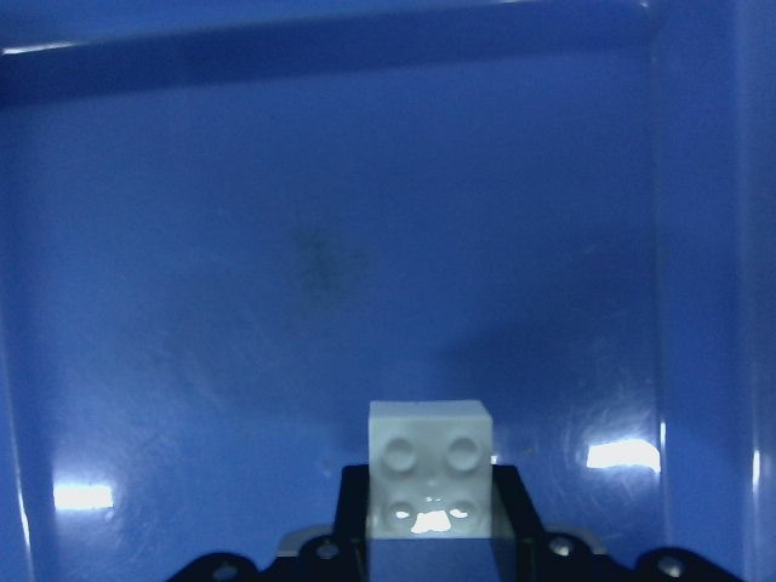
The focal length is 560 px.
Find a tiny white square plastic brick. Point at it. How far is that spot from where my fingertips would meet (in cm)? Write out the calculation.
Where the fingertips would meet: at (434, 494), depth ~ 16.0 cm
Tiny white square plastic brick: at (429, 448), depth ~ 14.8 cm
Ahead = object depth - fingertip depth = 14.8 - 16.0 = -1.2 cm
Right of the fingertips ~ -0.2 cm
Down from the fingertips ~ -1.7 cm
Straight-line distance = sqrt(ahead**2 + right**2 + down**2) = sqrt((-1.2)**2 + (-0.2)**2 + (-1.7)**2) = 2.1 cm
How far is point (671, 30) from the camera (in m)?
0.165
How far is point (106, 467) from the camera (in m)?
0.190
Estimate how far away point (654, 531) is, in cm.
18.1
